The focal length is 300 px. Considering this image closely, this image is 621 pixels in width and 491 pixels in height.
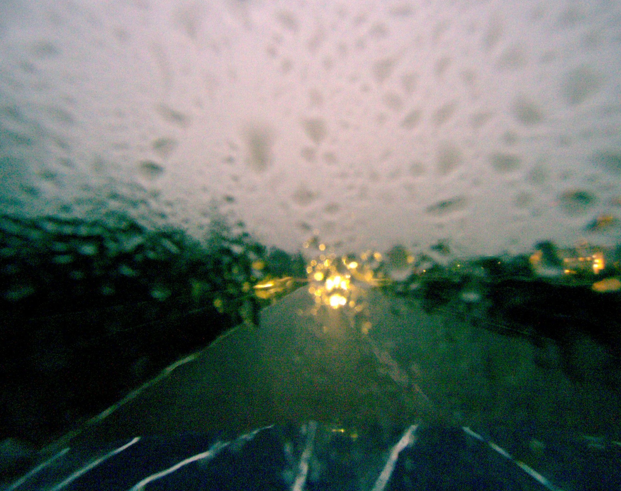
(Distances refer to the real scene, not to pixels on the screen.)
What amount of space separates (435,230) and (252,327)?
8.17 metres

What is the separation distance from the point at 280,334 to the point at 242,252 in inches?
1022

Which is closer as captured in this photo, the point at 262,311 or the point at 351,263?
the point at 351,263

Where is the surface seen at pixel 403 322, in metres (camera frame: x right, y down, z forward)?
(3.09, 2.55, 9.51)

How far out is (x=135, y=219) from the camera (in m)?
15.0

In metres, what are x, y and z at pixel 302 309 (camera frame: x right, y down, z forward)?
(-0.36, 3.19, 14.56)

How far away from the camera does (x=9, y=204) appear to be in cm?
835

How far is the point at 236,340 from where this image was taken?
25.5 feet

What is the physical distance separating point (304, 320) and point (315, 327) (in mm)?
1777

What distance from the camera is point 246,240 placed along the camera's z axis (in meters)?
32.8

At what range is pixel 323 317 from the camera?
451 inches

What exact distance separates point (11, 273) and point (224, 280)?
15.1m

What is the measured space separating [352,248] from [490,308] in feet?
33.0

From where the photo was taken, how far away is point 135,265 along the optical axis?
44.6 feet

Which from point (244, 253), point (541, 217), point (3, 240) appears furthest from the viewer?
point (244, 253)

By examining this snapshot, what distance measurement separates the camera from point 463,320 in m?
9.60

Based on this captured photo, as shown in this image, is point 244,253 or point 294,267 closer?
point 244,253

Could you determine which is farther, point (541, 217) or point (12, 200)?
point (12, 200)

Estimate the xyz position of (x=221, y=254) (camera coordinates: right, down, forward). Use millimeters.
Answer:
(-6705, 707, 22591)

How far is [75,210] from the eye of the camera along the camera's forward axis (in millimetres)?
11189

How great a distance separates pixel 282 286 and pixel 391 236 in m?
28.2

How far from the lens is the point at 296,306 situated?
16.2 m

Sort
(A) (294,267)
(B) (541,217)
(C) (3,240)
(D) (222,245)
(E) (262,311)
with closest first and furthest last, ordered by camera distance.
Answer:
1. (B) (541,217)
2. (C) (3,240)
3. (E) (262,311)
4. (D) (222,245)
5. (A) (294,267)
